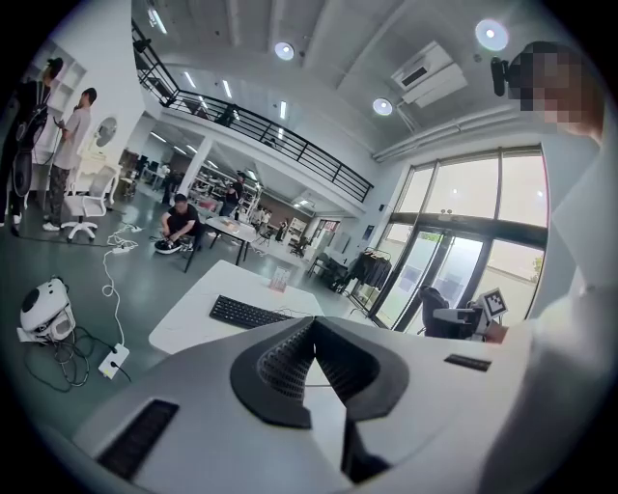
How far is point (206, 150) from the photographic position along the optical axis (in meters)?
3.276

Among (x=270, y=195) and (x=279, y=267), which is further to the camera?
(x=270, y=195)

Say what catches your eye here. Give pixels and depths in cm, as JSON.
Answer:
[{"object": "keyboard", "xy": [246, 313], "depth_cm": 51.4}]

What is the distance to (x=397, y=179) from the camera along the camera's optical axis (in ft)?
12.584

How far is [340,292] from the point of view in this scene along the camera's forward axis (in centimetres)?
389.3

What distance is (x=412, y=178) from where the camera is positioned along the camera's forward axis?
3734 millimetres

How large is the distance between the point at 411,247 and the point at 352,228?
7.439 ft

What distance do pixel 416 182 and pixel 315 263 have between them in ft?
12.879

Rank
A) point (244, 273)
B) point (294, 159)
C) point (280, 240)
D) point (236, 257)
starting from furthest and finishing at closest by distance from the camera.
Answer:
point (280, 240) > point (294, 159) > point (236, 257) > point (244, 273)

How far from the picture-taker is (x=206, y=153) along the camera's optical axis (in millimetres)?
3336

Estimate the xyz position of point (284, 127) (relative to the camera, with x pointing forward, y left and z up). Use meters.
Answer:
(3.749, 0.803, 3.611)

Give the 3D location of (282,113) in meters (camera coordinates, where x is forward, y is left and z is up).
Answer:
(4.862, 1.183, 5.564)

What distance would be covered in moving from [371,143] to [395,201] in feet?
7.969

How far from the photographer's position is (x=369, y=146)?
439.8 centimetres

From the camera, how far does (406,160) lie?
374.9cm

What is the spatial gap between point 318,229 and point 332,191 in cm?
233.2

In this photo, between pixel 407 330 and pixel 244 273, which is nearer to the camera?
pixel 244 273

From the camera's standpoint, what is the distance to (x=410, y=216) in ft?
10.728
